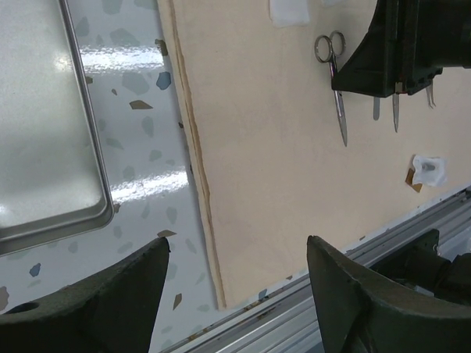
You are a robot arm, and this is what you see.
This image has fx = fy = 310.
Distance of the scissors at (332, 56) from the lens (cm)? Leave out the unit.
35
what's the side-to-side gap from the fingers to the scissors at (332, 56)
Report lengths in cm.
right: 10
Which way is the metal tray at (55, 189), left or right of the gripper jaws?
left
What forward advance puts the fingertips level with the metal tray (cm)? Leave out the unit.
7
